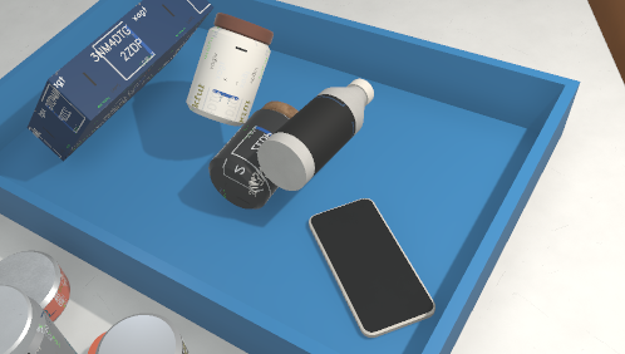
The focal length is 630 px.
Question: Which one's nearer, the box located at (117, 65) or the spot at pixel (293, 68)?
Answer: box located at (117, 65)

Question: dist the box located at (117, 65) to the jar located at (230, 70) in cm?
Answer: 12.3

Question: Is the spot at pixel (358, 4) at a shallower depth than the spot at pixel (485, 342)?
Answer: Nope

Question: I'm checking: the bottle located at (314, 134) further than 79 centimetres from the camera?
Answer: Nope

